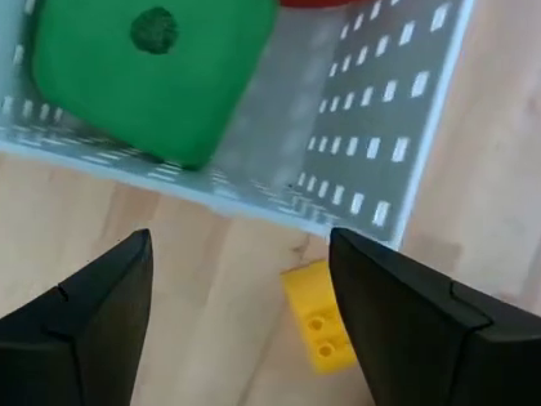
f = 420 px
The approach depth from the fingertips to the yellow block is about 89 mm.
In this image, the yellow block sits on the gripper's right.
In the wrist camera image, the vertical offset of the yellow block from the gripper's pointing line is 92 mm down.
